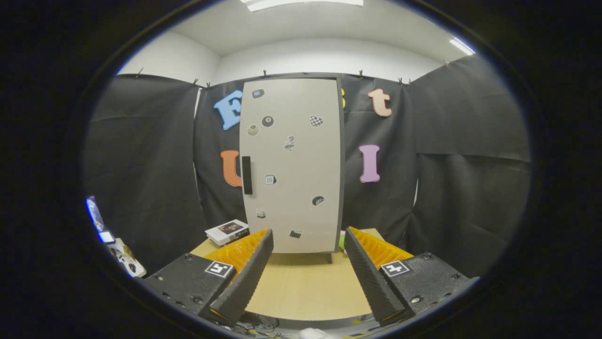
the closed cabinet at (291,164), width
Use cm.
38.8
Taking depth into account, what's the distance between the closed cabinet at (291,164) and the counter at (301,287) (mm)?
582
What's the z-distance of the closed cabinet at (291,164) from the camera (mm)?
550
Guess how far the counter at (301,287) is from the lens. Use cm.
47.5
